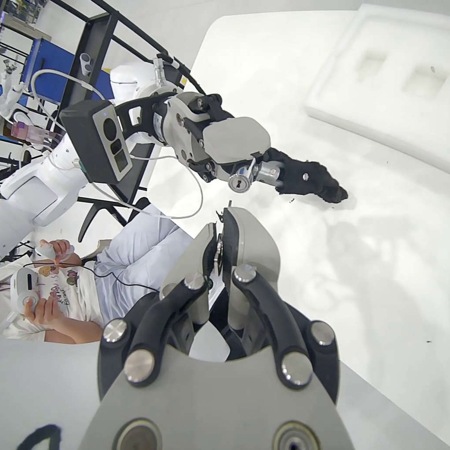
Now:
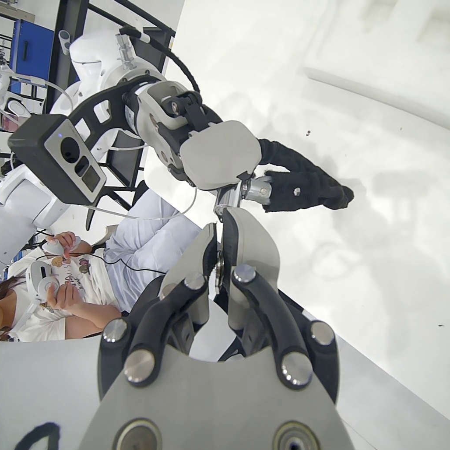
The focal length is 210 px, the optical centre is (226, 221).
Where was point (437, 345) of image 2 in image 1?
[426, 362]
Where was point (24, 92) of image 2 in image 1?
[30, 105]
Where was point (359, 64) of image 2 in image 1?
[352, 107]
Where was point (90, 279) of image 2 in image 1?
[77, 292]
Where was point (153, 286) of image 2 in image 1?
[143, 302]
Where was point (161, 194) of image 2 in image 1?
[162, 208]
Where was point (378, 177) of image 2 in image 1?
[368, 203]
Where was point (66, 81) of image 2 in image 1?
[81, 99]
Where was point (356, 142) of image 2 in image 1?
[348, 171]
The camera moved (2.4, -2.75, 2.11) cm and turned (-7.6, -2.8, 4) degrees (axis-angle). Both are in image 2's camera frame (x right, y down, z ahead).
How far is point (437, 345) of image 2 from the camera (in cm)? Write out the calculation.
Same point in image 1: (426, 362)
Lens distortion: too large to triangulate
Depth: about 27.5 cm
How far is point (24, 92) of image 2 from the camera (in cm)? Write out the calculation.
Same point in image 1: (30, 105)
Lens distortion: too large to triangulate
Depth: about 230.6 cm
